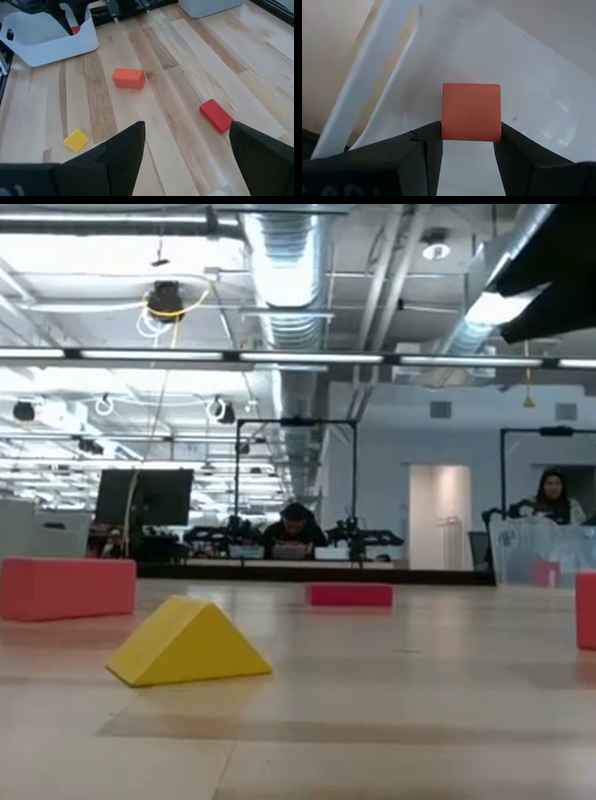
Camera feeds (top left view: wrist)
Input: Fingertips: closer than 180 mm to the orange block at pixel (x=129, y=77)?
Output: no
